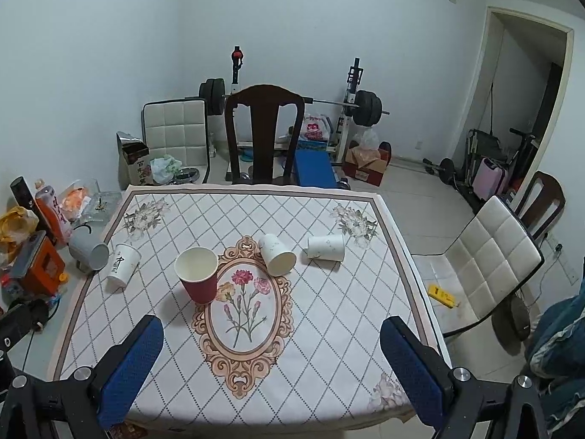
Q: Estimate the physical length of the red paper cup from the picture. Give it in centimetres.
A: Around 11.3 cm, longest side.
